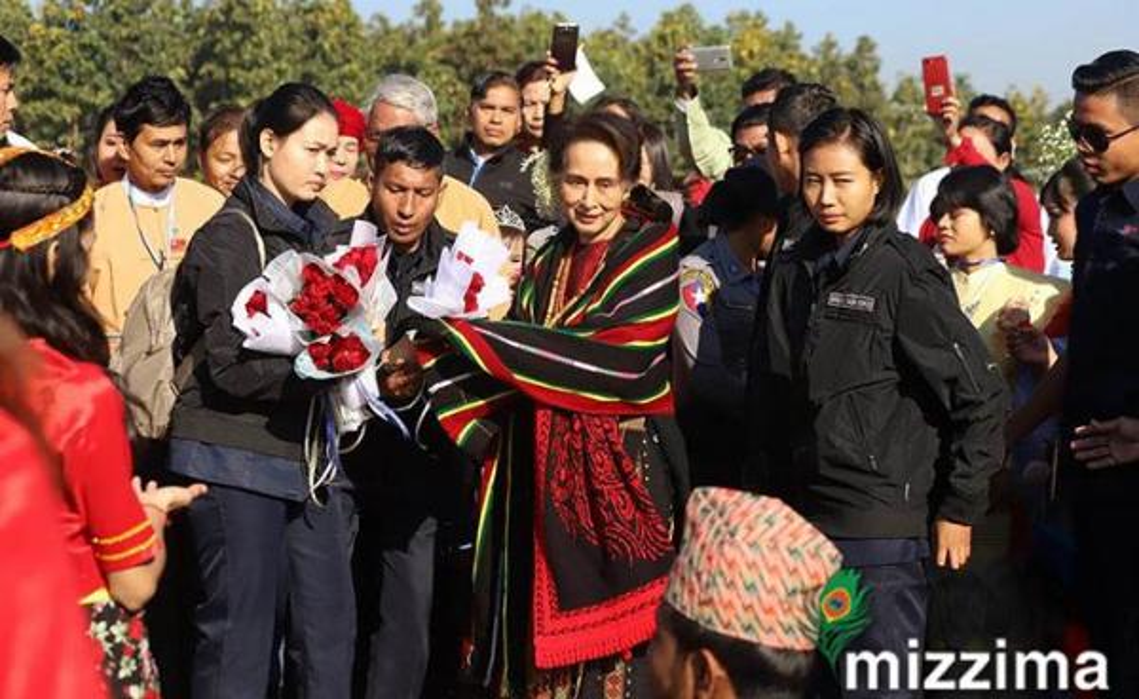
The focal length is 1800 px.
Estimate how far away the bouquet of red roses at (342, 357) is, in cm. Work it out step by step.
Opposite edges: (295, 369), (379, 342)
Actual size ≈ 26.6 cm
Size in the image = sqrt((379 - 295)^2 + (369 - 342)^2) = 88 px
Depth = focal length * actual size / size in the image = 1800 * 26.6 / 88 = 544.1 cm
